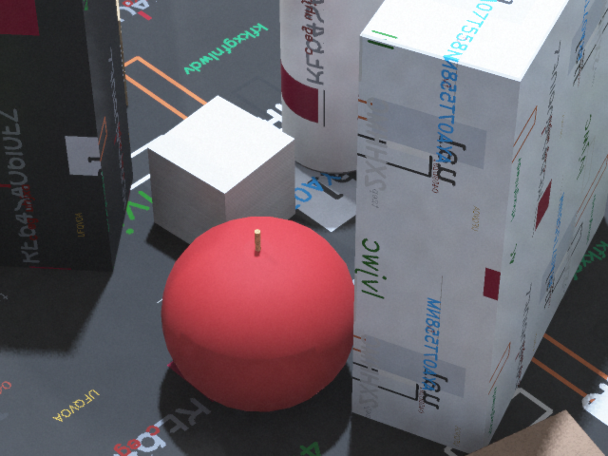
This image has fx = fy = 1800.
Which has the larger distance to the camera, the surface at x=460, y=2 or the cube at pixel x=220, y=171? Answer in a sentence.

That's the cube at pixel x=220, y=171.

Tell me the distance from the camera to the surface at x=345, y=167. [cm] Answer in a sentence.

Its depth is about 88.2 cm.

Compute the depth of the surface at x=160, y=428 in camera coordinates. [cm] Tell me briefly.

Looks like 77.6 cm.

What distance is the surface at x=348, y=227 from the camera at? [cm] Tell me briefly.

Roughly 86.4 cm from the viewpoint.

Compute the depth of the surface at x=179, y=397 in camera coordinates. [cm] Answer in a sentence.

The camera is 78.8 cm from the surface at x=179, y=397.

